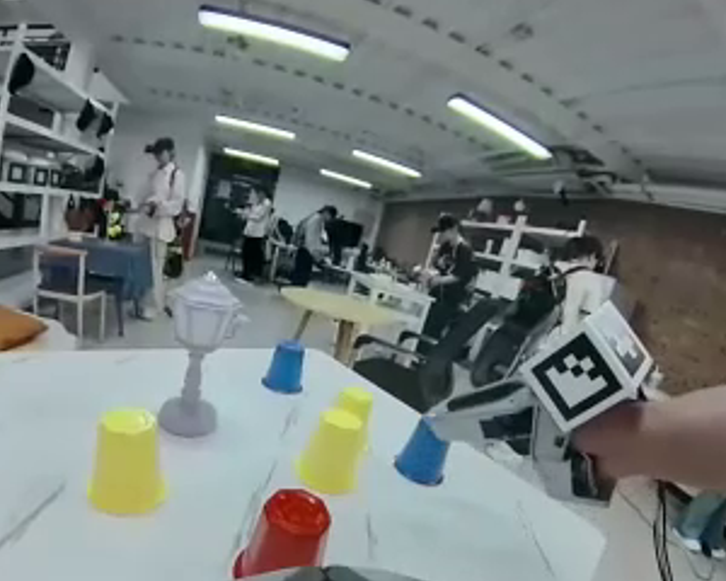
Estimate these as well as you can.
range to pixel (344, 536): 11.6 in
range to pixel (434, 441): 17.2 in
range to pixel (274, 284): 219.0 in
